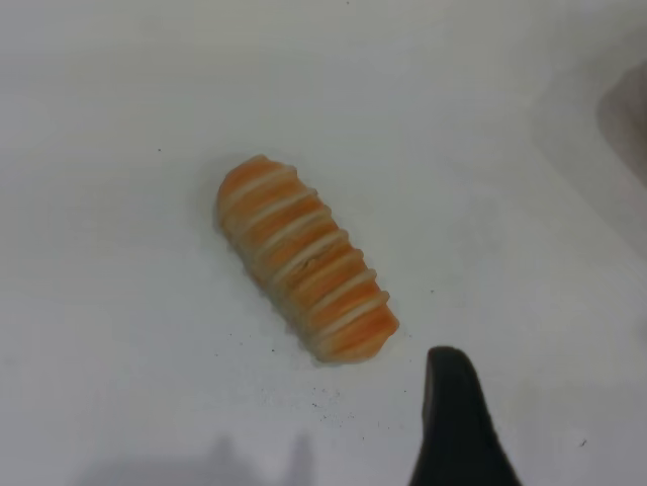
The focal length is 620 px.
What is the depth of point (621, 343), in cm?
37.1
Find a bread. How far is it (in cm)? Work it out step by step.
Location: (302, 257)
Opposite edges: (235, 168), (373, 355)
Size in the image = √((373 - 235)² + (355 - 168)²) = 232 px
Physical size ≈ 11.8 cm
Distance from the camera = focal length × physical size / size in the image = 620 × 11.8 / 232 = 31.5 cm
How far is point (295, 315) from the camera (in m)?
0.314
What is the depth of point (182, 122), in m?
0.358
